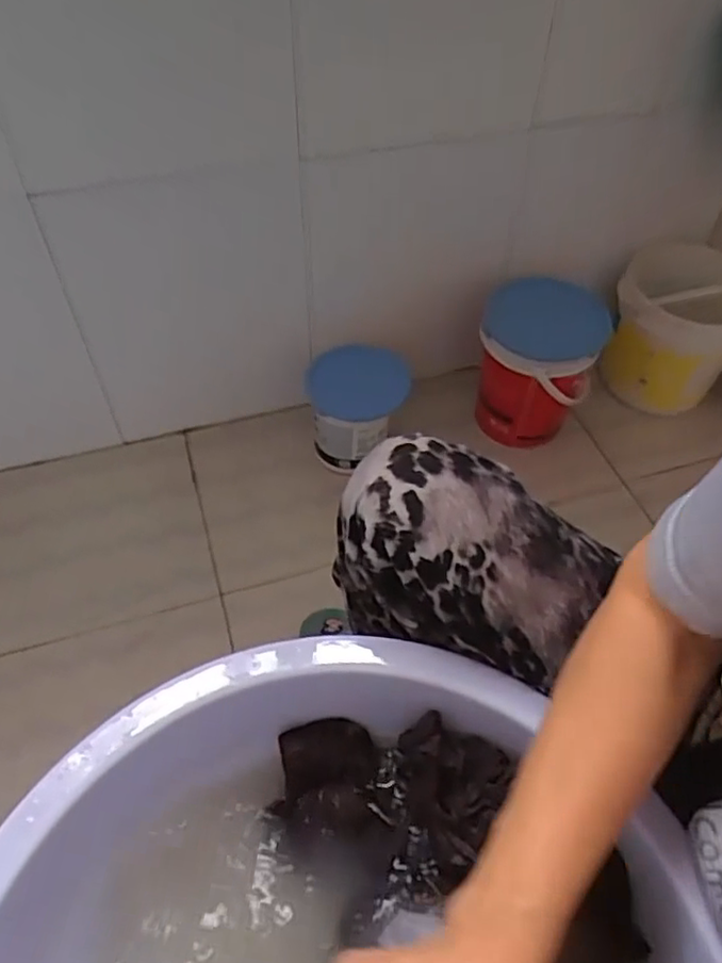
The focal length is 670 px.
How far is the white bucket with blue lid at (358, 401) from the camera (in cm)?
98.3
